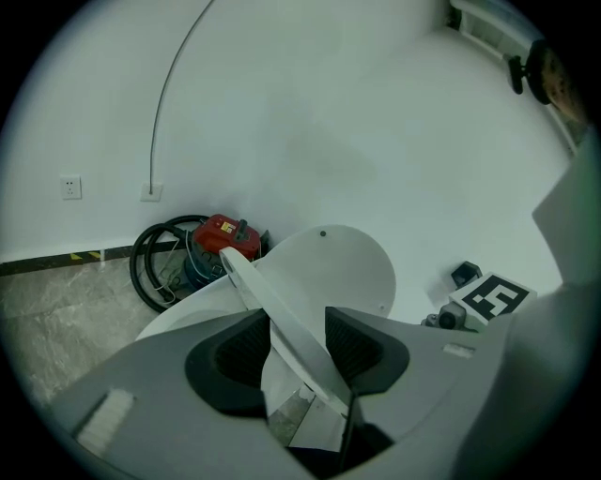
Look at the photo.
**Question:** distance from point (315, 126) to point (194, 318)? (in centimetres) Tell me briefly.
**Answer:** It comes to 98.5 centimeters.

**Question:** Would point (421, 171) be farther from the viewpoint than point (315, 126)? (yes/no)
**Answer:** No.

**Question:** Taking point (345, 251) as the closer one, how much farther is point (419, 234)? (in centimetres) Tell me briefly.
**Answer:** Depth difference is 14.9 centimeters.

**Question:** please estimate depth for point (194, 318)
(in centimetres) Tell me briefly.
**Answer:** 30.4 centimeters or so.

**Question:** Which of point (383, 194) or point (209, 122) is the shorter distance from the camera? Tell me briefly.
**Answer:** It's point (209, 122).

